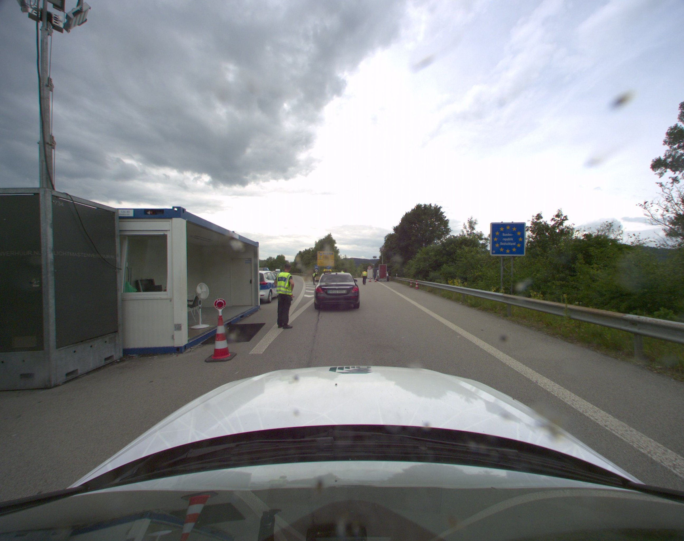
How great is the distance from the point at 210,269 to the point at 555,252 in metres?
14.3

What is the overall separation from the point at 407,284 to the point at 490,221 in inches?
640

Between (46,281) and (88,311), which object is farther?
(88,311)

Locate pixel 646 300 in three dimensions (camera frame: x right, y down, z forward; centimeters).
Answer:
(762, 79, 650)

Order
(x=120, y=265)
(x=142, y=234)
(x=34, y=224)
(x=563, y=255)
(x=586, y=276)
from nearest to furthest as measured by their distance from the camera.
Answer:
(x=34, y=224) → (x=120, y=265) → (x=142, y=234) → (x=586, y=276) → (x=563, y=255)

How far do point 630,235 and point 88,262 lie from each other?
1780 cm

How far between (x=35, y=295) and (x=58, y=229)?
0.95 metres

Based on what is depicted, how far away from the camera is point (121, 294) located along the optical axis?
15.6 ft

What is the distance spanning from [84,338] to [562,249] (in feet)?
49.0

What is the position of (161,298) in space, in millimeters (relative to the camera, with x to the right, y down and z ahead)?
(-3586, 565, 4965)

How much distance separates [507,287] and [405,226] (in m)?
28.9

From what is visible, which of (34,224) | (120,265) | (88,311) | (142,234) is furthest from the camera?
(142,234)

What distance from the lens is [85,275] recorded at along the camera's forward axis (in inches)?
159

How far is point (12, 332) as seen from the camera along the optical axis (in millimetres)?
3511

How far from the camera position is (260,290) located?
37.7ft

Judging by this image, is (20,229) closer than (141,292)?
Yes

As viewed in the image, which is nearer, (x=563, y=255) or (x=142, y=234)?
(x=142, y=234)

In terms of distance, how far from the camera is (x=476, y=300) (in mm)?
10896

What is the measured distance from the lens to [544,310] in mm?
6551

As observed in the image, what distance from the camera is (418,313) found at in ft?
29.6

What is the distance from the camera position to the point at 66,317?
12.2ft

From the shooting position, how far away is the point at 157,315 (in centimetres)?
495

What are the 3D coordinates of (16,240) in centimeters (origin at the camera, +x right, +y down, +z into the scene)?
(-451, -39, 350)
